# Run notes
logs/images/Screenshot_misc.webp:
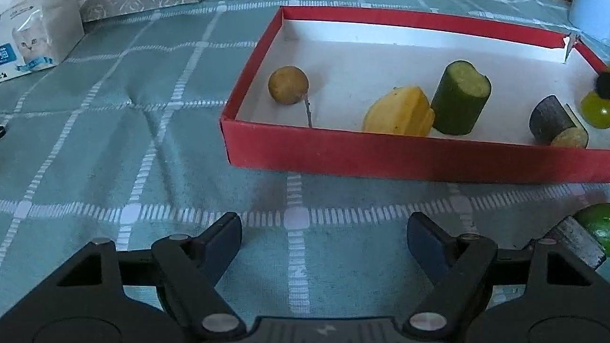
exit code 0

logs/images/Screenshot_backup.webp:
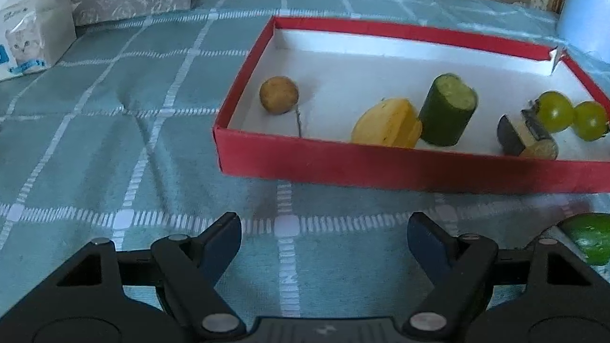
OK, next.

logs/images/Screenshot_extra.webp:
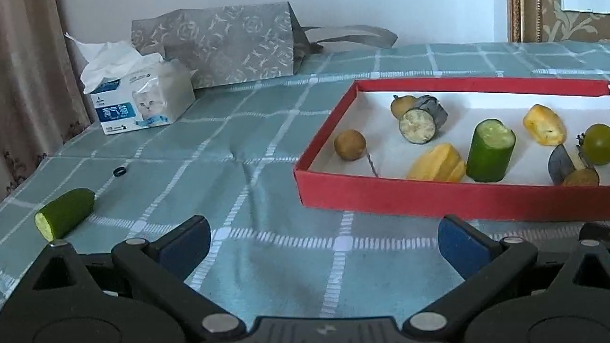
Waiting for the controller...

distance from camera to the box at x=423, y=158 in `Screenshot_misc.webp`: 7.1 inches
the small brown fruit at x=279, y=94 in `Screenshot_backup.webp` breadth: 1.1 inches
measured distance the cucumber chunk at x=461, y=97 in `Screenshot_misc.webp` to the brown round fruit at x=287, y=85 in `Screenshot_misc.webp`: 4.5 inches
